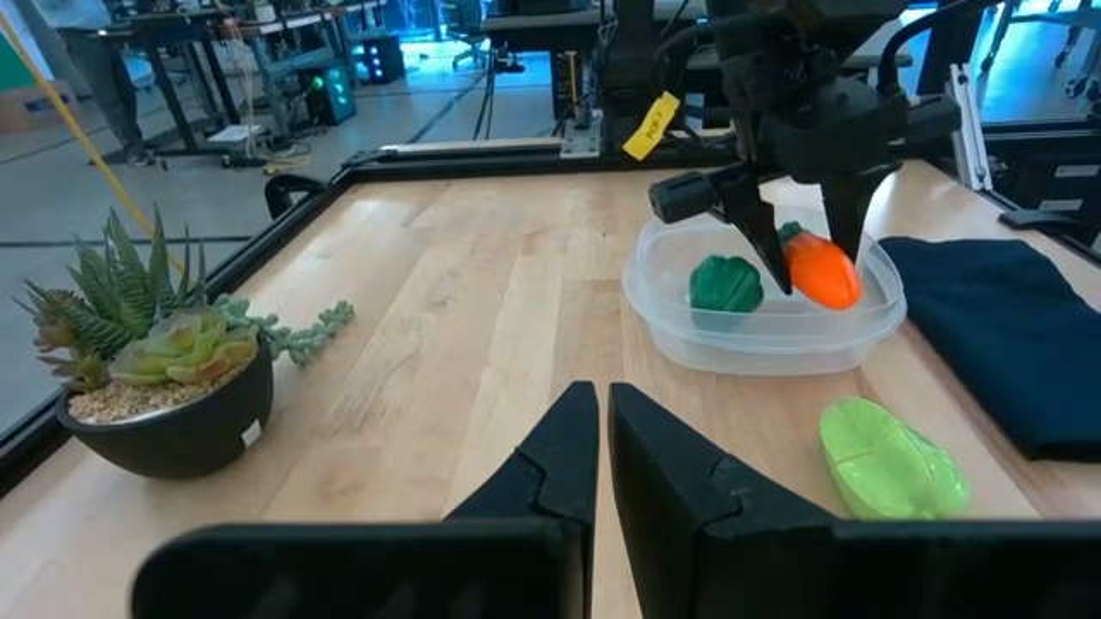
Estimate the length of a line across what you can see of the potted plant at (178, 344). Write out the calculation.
Actual span ≈ 12.8 cm
Opposite edges: (78, 266), (269, 415)
Apparent span = sqrt((269 - 78)^2 + (415 - 266)^2) = 242 px
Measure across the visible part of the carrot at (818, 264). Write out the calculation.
Actual span ≈ 3.6 cm
Opposite edges: (795, 288), (837, 246)
Apparent span = sqrt((837 - 795)^2 + (288 - 246)^2) = 59 px
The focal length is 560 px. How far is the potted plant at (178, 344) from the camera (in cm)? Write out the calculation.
Distance = focal length * actual span / apparent span = 560 * 12.8 / 242 = 29.6 cm
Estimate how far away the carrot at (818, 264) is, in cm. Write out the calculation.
Distance = focal length * actual span / apparent span = 560 * 3.6 / 59 = 34.2 cm
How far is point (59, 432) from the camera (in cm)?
34.7
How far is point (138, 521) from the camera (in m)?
0.290
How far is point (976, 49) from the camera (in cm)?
61.8
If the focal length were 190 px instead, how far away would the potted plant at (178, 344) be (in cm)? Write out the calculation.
Distance = focal length * actual span / apparent span = 190 * 12.8 / 242 = 10.0 cm
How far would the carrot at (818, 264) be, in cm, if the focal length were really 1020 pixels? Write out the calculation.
Distance = focal length * actual span / apparent span = 1020 * 3.6 / 59 = 62.2 cm
